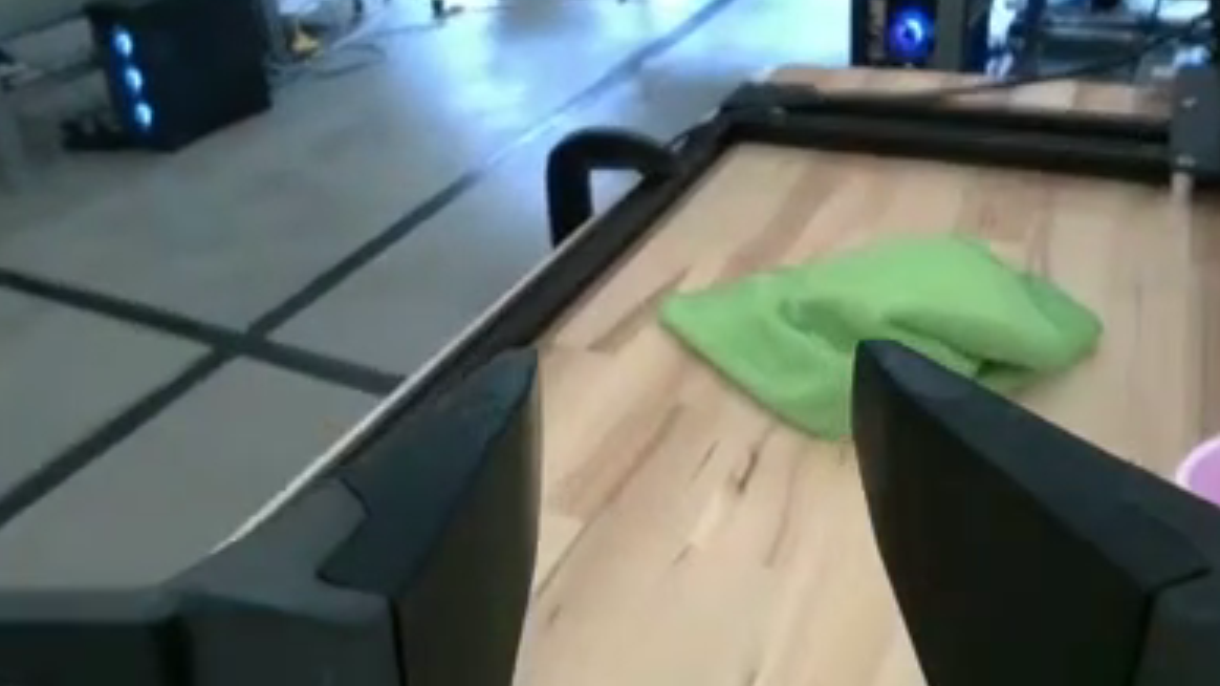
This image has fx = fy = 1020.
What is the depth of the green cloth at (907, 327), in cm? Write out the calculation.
Real span ≈ 17.2 cm
Opposite edges: (727, 373), (1059, 290)
Apparent span = √((1059 - 727)² + (373 - 290)²) = 342 px
Distance from the camera = focal length × real span / apparent span = 1020 × 17.2 / 342 = 51.3 cm
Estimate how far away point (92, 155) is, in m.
3.378
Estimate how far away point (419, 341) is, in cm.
216.6
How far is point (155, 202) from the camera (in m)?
2.975
